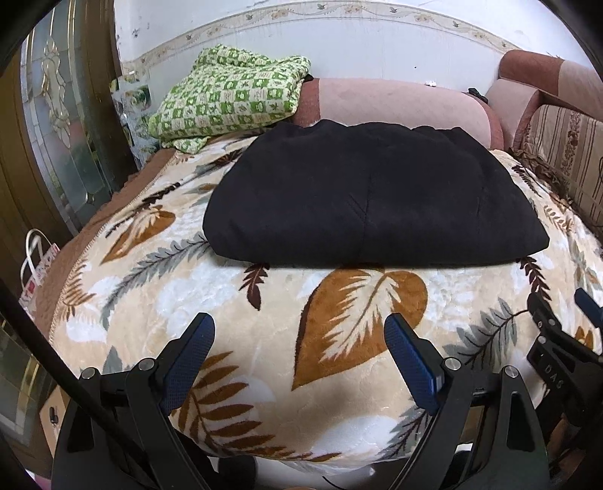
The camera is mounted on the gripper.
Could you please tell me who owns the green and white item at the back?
Sorry, the photo can't tell me that.

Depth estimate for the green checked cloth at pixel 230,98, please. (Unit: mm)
about 528 millimetres

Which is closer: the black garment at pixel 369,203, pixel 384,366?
pixel 384,366

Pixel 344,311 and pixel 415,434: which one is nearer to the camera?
pixel 415,434

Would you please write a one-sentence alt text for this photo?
A robot gripper's view of dark folded fabric lying on a leaf-patterned cover beside a sofa backrest.

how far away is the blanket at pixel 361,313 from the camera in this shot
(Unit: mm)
about 203 millimetres

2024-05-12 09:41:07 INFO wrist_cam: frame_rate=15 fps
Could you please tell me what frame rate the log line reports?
The log line reports a frame rate of 15 fps.

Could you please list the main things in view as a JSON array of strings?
["folded black fabric", "leaf-patterned cover", "green and white checked cloth", "sofa cushions", "door with decorative glass", "bag with white handles", "black gripper jaws"]

